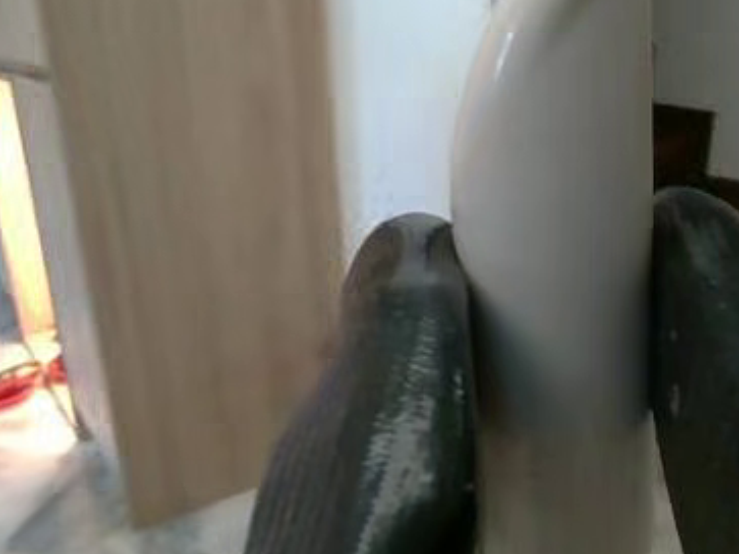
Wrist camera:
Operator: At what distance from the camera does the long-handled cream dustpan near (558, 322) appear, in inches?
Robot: about 3.1 inches
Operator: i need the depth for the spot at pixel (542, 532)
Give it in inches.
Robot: about 3.7 inches
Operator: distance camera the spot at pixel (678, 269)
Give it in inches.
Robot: about 3.0 inches
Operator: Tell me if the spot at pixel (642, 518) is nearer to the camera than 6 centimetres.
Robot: nope
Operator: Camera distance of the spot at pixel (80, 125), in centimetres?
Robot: about 117.5 centimetres
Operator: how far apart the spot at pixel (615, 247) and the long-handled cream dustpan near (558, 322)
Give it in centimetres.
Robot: about 0.9 centimetres
